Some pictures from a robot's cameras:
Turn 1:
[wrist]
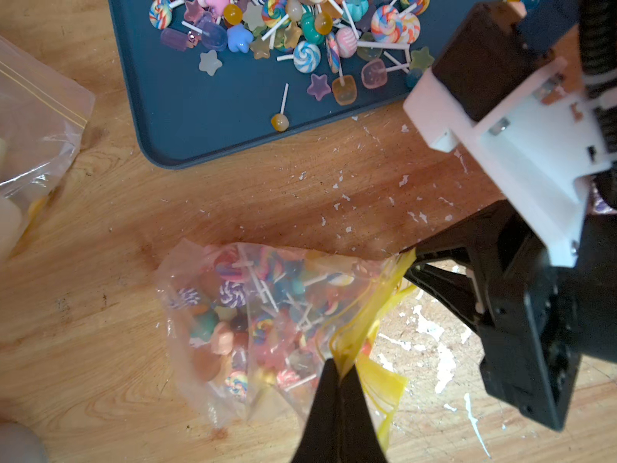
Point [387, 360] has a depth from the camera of 22.5 cm.
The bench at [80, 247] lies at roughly 28.2 cm from the camera.
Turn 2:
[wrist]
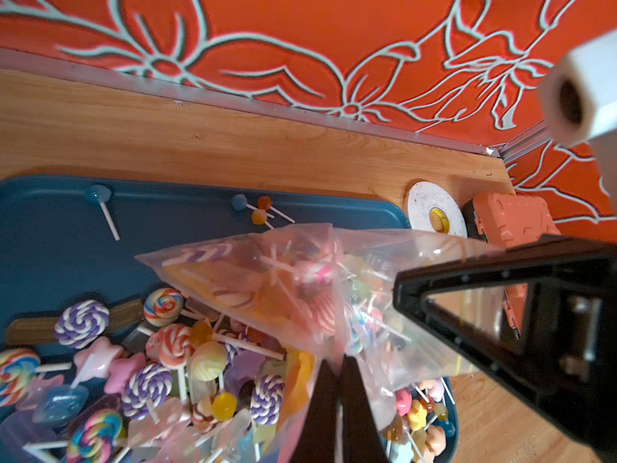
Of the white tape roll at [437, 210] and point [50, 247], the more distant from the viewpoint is the white tape roll at [437, 210].
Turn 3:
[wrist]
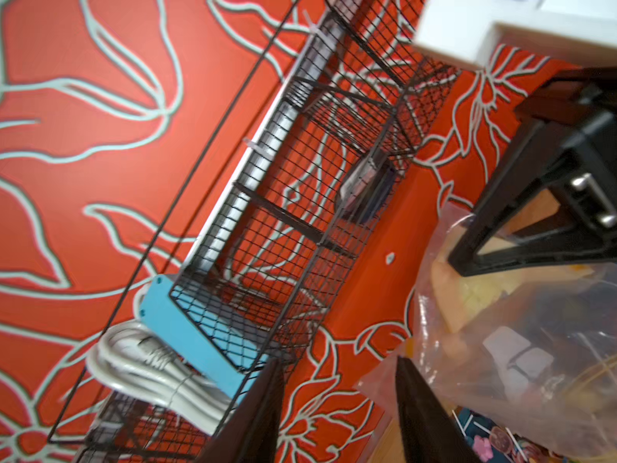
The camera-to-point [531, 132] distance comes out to 10.8 cm.
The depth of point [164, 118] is 31.2 cm.
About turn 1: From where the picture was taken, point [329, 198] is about 23.8 cm away.
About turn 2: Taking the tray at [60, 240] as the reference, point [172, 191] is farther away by 3.7 cm.
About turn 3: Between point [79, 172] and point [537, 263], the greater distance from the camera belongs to point [79, 172].
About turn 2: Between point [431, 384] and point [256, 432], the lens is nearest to point [256, 432].
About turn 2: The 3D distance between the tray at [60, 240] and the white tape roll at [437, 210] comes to 41.0 cm.
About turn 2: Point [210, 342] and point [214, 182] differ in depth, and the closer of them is point [210, 342].
